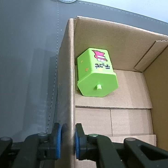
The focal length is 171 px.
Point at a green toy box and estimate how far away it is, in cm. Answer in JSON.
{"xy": [96, 73], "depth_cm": 19.8}
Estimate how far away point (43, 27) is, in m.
0.274
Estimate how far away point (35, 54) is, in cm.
25.0
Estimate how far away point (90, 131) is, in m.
0.222
